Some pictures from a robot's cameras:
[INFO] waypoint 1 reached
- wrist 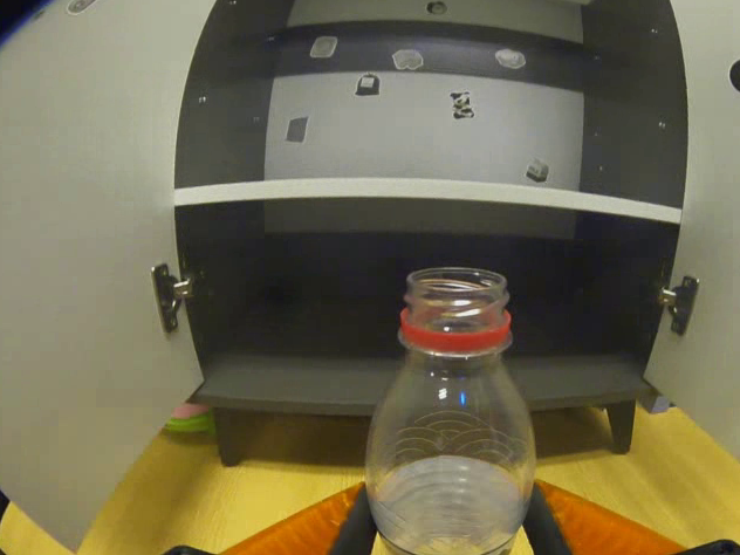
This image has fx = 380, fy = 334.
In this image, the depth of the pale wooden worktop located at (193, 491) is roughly 12.0 in.
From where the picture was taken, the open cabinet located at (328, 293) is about 21.8 in away.
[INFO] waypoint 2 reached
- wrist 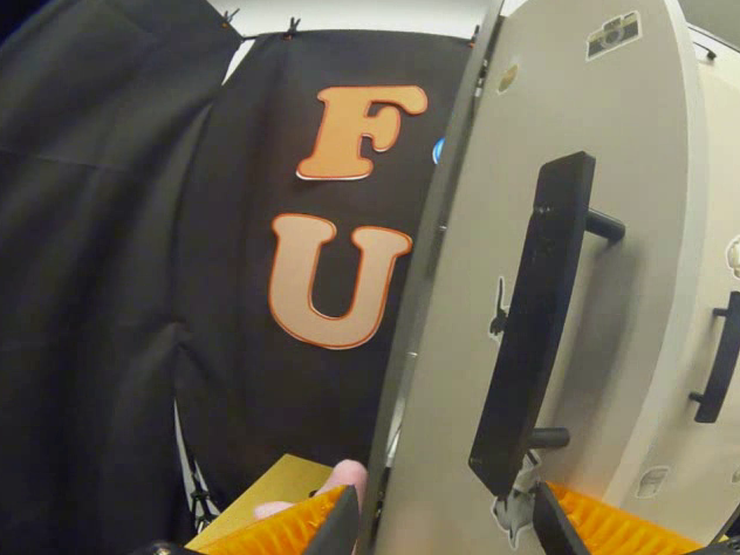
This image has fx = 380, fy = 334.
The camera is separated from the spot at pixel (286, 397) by 32.6 in.
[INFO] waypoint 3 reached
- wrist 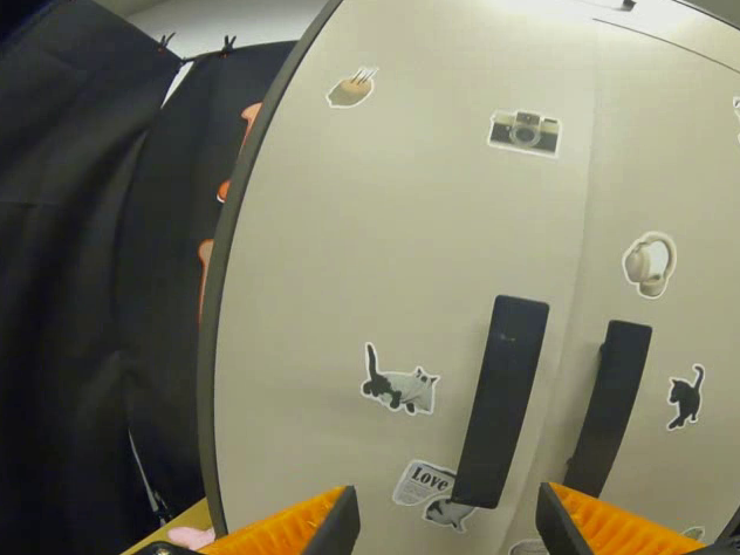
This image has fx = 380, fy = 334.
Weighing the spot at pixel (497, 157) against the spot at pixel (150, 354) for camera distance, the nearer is the spot at pixel (497, 157).
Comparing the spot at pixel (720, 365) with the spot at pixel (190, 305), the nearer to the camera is the spot at pixel (720, 365).
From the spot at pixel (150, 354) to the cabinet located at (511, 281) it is 34.6 in.
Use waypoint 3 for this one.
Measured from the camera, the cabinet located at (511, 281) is 8.0 in away.
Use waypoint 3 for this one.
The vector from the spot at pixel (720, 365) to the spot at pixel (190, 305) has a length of 36.7 in.
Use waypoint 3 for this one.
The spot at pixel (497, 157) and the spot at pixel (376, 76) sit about 4.3 in from each other.
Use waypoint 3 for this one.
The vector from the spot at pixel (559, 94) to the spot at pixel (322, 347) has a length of 9.6 in.
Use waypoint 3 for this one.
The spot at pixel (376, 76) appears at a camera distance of 9.0 in.
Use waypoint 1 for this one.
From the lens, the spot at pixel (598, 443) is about 13.6 in away.
